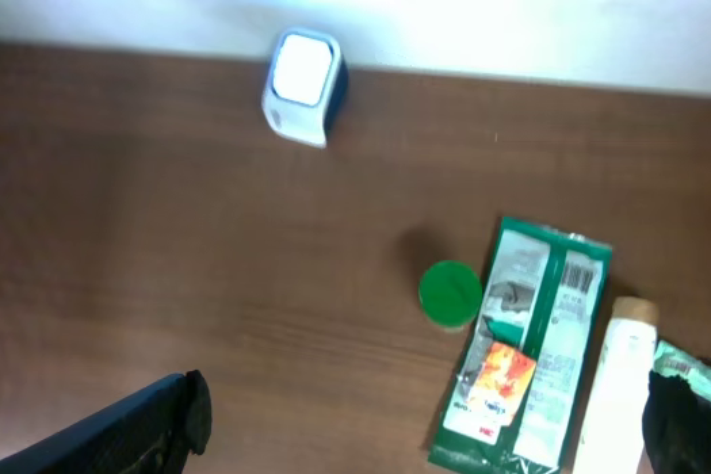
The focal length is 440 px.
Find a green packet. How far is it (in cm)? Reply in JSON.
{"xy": [547, 275], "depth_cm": 52.3}
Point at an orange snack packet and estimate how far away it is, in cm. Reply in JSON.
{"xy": [496, 393], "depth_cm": 47.4}
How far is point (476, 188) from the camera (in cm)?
58.6
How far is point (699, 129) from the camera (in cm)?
59.5
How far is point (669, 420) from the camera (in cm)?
8.4
